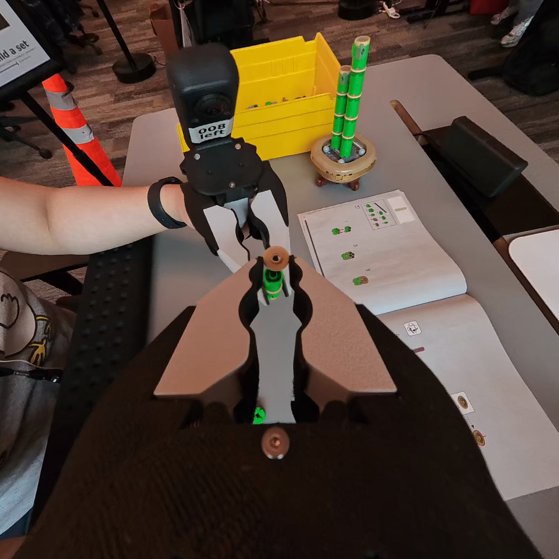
Input: how far is the surface at (x=529, y=512) from the surface at (x=7, y=5) in real life
Output: 114.0 centimeters
Input: 60 centimeters — is the surface at (x=527, y=306) closer than that to the camera? (yes/no)
Output: Yes
Input: Relative to the camera, is the surface at (x=7, y=5) farther off than the part-built bamboo pot @ (x=344, y=157)? (yes/no)
Output: Yes
Input: depth from camera for the surface at (x=391, y=232)
Output: 35.8 centimeters
Input: From where this photo was taken, how far away is the surface at (x=38, y=291)?
Output: 119.4 centimeters
Input: From the surface at (x=527, y=306), how far is the part-built bamboo pot @ (x=344, y=157)?
Output: 31.3 centimeters
Input: Where along the depth axis is the surface at (x=529, y=512), counting from the camera?
Output: 21.2 centimeters
Input: ok so the surface at (x=396, y=77) and the surface at (x=468, y=47), which one is further away from the camera in this shot
Output: The surface at (x=468, y=47)
